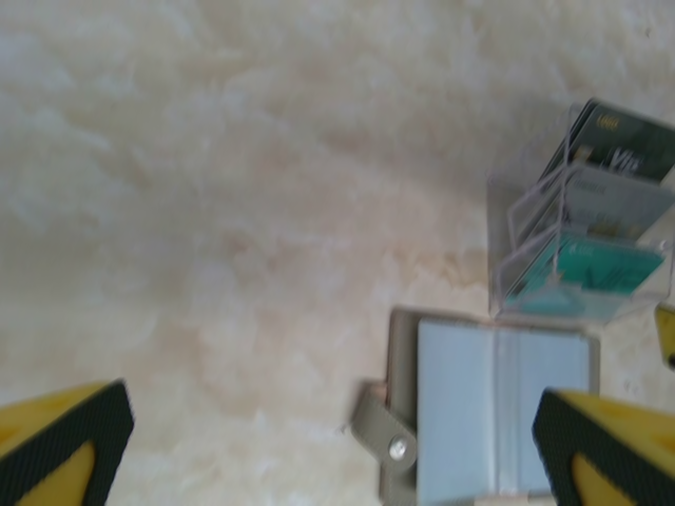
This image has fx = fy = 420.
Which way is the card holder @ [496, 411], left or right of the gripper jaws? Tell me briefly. Right, no doubt.
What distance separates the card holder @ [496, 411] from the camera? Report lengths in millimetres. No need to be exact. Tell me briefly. Roughly 242 mm from the viewpoint.
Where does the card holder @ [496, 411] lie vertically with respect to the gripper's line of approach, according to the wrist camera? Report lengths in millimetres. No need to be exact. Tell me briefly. Jog 116 mm down.
